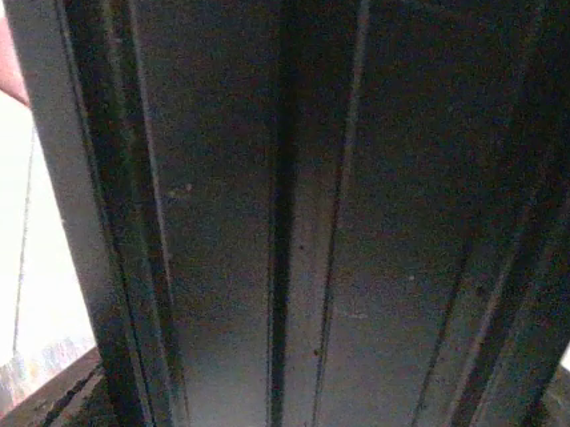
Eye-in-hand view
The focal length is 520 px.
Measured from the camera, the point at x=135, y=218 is 5.8 cm away.
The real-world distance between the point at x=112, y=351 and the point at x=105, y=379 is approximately 0.9 cm.
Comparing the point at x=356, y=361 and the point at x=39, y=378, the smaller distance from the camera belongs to the point at x=356, y=361.
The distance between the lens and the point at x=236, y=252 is 5.8 cm.
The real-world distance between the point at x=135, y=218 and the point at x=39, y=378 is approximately 35.1 cm.
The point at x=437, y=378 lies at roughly 6.5 cm from the camera.
